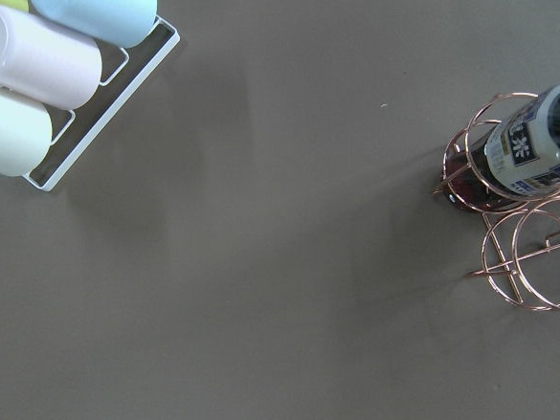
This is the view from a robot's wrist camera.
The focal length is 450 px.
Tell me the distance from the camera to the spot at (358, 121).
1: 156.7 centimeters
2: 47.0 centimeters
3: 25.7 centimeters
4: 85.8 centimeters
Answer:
2
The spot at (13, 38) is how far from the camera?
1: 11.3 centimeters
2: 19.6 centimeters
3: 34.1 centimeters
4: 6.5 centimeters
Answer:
3
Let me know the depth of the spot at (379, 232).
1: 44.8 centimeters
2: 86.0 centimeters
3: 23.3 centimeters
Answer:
1
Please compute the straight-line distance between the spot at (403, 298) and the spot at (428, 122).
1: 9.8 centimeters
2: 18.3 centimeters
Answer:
2
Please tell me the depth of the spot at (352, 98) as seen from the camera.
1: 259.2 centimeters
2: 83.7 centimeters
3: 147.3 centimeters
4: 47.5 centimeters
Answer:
4
